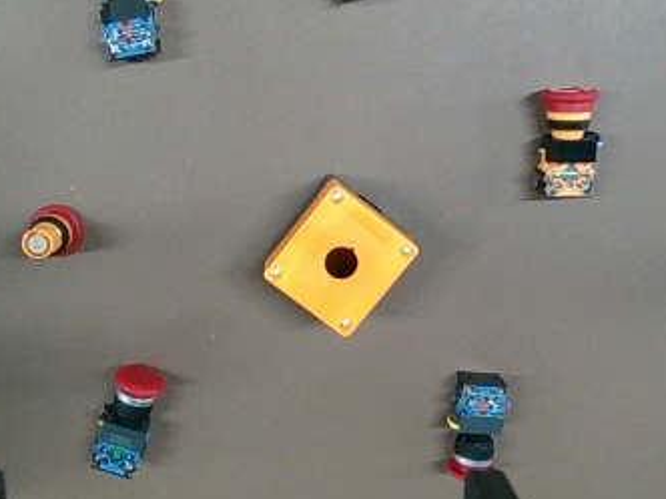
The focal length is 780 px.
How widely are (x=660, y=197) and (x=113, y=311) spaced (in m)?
0.410

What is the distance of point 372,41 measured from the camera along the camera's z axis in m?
0.537

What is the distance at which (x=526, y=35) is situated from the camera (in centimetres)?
54.2

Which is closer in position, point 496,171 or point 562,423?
point 496,171

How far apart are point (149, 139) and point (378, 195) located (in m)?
0.167

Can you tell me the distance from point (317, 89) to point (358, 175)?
0.221 feet

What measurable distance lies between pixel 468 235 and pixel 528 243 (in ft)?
0.148

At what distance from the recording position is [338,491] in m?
0.614

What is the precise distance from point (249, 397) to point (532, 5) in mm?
350

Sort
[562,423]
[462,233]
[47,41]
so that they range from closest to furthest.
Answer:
[47,41]
[462,233]
[562,423]

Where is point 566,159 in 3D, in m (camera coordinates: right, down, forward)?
(0.159, -0.062, 0.536)

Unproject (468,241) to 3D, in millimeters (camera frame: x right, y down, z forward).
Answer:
(98, -6, 573)

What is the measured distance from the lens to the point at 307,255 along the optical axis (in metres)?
0.504

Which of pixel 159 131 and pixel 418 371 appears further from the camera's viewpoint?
pixel 418 371

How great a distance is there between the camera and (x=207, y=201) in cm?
55.6

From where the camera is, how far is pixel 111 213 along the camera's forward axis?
554mm

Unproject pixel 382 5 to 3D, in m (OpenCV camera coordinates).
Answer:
(0.033, -0.168, 0.532)

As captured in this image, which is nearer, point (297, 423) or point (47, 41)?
point (47, 41)

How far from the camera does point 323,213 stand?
49.8cm

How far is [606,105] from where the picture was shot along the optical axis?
0.556 metres

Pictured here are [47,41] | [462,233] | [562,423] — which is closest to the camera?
[47,41]

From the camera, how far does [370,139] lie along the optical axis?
0.552 metres

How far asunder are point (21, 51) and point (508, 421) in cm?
45.0
